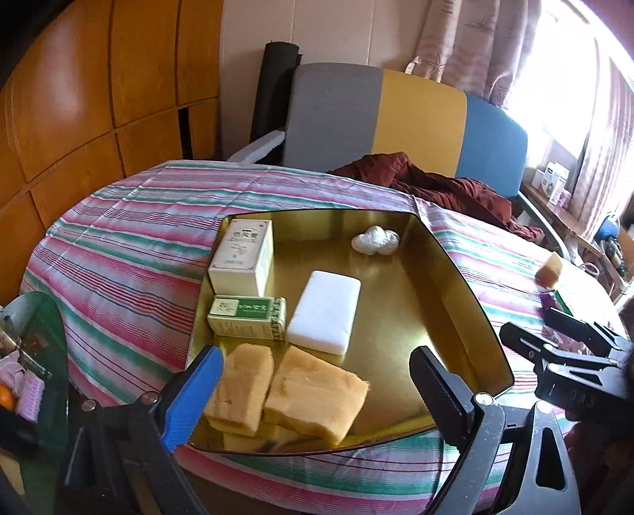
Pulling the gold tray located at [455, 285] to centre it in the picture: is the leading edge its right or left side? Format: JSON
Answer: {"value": "left"}
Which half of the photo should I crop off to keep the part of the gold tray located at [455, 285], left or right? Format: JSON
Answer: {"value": "left"}
